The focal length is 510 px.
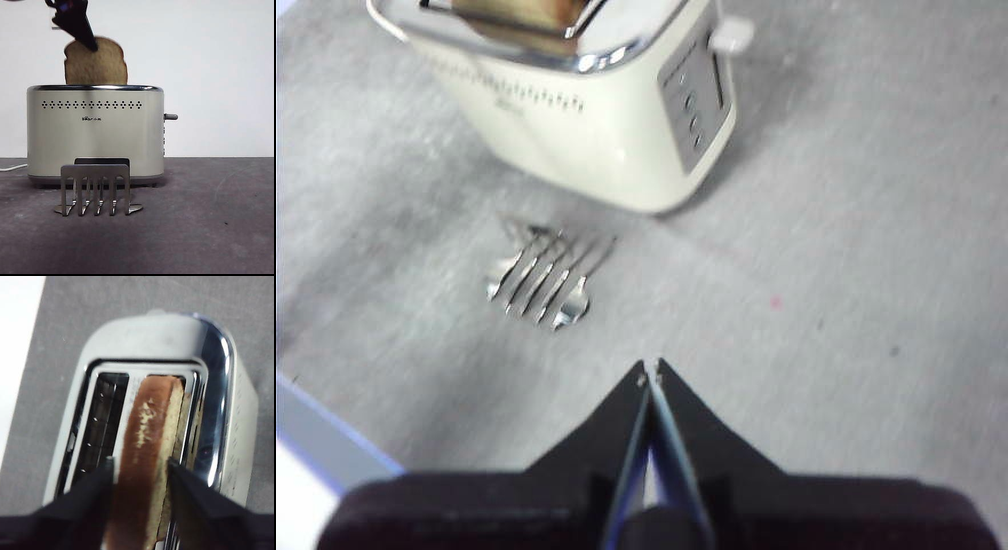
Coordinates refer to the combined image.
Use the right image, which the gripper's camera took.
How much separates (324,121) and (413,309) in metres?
0.346

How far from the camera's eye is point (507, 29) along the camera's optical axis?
13.76 inches

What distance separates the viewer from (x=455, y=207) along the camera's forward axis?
1.765ft

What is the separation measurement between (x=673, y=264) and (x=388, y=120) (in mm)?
428

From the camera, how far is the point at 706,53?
1.225ft

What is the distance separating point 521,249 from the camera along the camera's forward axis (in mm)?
491

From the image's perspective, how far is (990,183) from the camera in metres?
0.410

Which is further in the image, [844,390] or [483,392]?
[483,392]

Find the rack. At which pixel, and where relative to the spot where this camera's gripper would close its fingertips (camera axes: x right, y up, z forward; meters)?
(541,276), offset (-0.101, 0.026, 0.347)

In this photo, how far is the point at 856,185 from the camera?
438 mm

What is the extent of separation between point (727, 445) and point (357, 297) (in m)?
0.523

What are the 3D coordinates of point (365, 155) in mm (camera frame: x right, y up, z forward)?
(-337, 139, 613)

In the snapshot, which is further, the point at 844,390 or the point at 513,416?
the point at 513,416

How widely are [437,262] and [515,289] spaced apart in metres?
0.098

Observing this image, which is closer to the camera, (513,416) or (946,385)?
(946,385)

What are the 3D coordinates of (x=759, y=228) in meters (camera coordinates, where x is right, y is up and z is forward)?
(0.093, 0.038, 0.441)

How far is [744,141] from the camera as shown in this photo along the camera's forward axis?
1.602ft

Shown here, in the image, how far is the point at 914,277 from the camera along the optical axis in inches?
15.36
